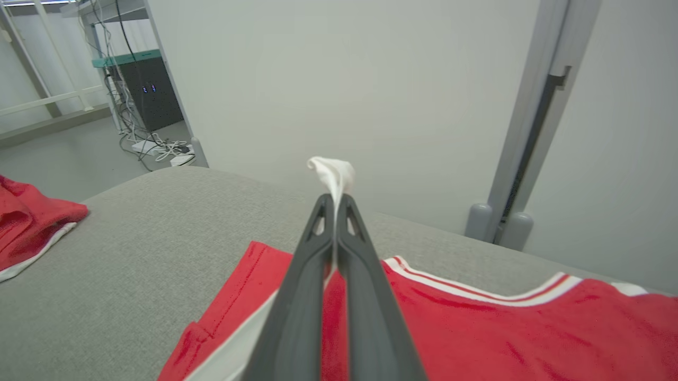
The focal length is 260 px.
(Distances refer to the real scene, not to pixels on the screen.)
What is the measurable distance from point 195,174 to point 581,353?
1.778ft

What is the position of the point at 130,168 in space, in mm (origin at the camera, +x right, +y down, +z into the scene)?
(-1014, -96, 1243)

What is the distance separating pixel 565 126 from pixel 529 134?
0.049m

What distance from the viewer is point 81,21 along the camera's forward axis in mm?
1165

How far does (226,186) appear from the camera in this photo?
1.397 ft

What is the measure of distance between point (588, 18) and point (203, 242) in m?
0.566

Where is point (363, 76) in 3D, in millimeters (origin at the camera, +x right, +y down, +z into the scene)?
(51, -224, 523)

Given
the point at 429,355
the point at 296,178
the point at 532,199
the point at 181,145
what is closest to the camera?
the point at 429,355

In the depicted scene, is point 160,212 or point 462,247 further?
point 160,212

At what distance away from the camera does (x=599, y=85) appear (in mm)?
350

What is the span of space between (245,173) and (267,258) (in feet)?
2.386

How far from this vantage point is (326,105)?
1.973 ft

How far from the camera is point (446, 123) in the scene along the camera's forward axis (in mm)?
487

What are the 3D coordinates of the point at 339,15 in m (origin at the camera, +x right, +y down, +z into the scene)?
(0.004, -0.326, 0.484)

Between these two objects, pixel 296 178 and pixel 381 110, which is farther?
pixel 296 178

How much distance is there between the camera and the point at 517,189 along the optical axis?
1.596ft

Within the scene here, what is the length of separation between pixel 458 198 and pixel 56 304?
0.620 meters

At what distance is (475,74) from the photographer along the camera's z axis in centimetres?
42.3

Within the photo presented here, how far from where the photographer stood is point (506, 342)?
17.5 centimetres

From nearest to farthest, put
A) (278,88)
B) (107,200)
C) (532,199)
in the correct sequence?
(107,200), (532,199), (278,88)

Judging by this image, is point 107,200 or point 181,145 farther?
point 181,145

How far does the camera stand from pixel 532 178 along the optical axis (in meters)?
0.459

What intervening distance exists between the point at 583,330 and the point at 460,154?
0.373m
